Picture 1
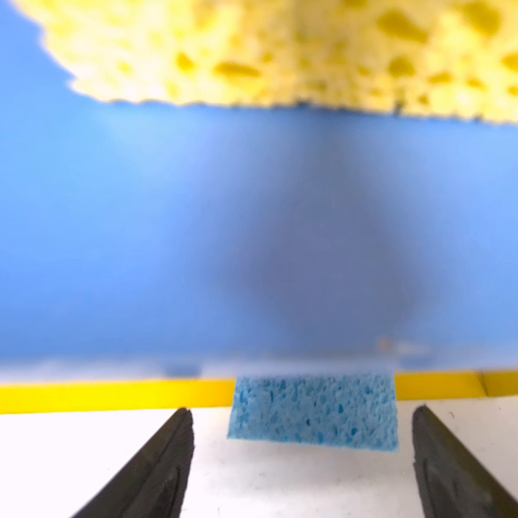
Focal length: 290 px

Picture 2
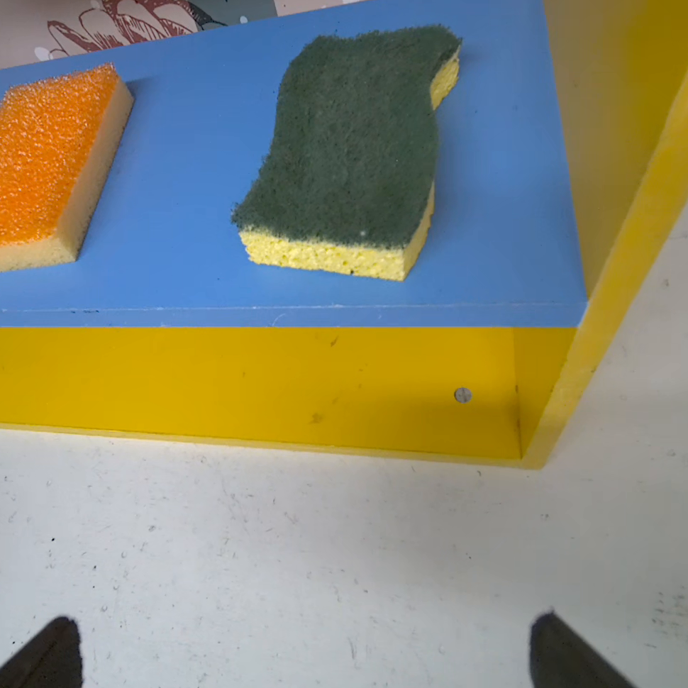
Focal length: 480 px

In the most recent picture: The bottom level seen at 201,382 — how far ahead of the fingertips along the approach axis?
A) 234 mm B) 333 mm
A)
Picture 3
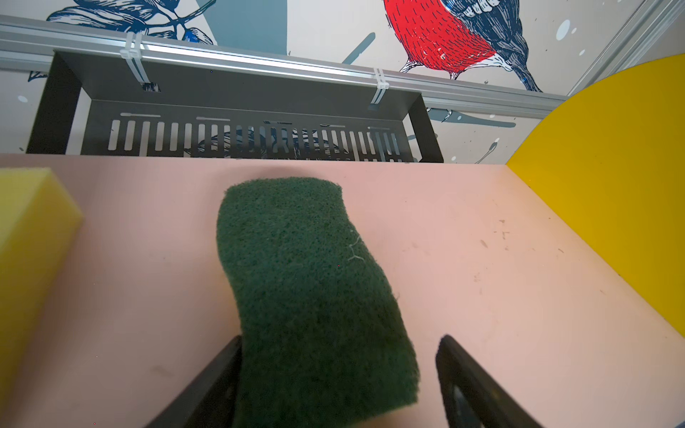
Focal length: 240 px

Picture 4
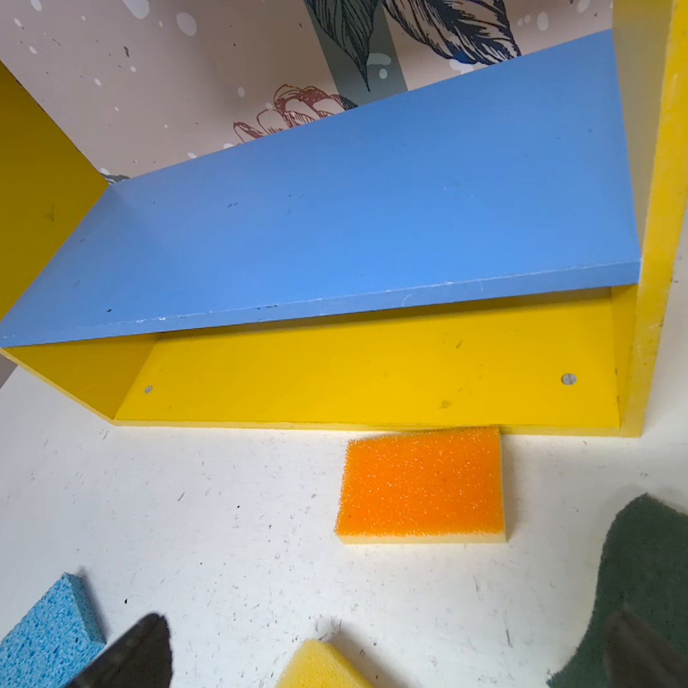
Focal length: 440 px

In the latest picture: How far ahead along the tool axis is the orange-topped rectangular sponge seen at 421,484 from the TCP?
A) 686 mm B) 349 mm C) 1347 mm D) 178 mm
D)
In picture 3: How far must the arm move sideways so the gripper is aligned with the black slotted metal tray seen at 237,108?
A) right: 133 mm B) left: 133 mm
B)
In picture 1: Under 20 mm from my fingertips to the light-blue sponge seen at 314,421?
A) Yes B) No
B)
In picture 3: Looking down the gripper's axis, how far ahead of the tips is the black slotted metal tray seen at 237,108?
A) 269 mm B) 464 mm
A)
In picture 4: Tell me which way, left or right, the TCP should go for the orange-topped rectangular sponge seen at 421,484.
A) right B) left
A)
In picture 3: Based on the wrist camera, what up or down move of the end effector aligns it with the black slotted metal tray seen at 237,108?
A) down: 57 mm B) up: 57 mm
B)
